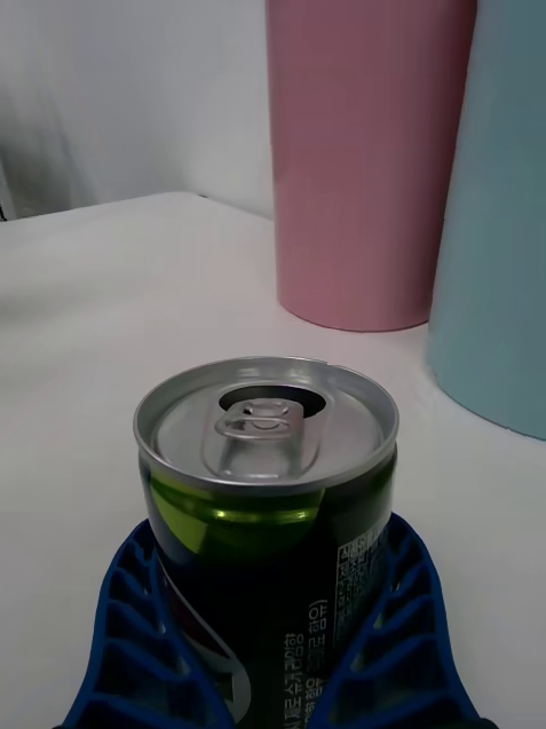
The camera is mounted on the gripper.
Prompt: what is distance of the pink bin at pixel (364,160) to the camera
Response: Approx. 11.2 inches

Prompt: I'm trying to tell which is farther from the camera, the light blue bin at pixel (501,229) or the surface at (511,684).
Response: The light blue bin at pixel (501,229)

Prompt: Give me the direct distance from the pink bin at pixel (364,160) to the light blue bin at pixel (501,229).
Response: Approx. 4.2 inches

Prompt: What is the Euclidean distance between the surface at (516,460) and the surface at (60,228)?
Response: Approx. 25.4 inches

Prompt: Tell me the distance between the surface at (511,684) and the surface at (63,110).
Response: Approx. 55.5 inches

Prompt: distance camera the surface at (235,189)
Response: Approx. 26.9 inches

Prompt: Which one is less deep in the scene, the surface at (60,228) or the surface at (516,460)?
Response: The surface at (516,460)

Prompt: At what distance from the camera does the surface at (63,110) appear?
Response: Approx. 45.4 inches

